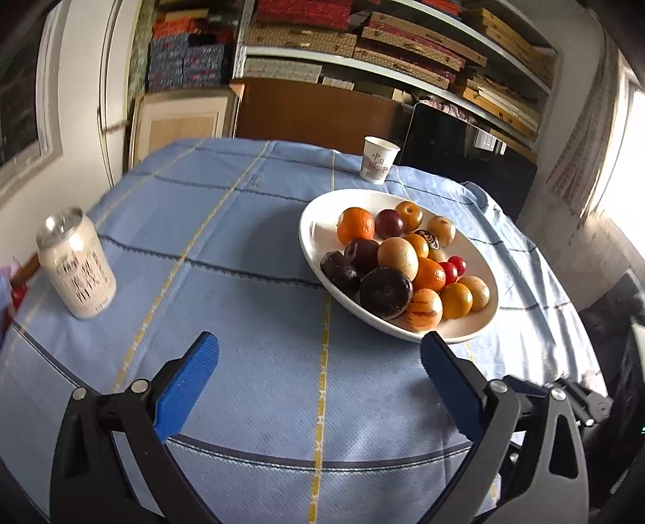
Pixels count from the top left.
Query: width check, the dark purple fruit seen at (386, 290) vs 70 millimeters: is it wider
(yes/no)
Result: No.
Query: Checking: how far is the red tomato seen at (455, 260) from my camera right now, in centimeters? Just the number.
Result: 27.8
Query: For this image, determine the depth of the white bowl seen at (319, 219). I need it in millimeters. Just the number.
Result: 290
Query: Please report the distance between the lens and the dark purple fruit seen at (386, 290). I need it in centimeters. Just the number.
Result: 18.5
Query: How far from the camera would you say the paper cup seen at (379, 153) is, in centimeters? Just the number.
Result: 42.7
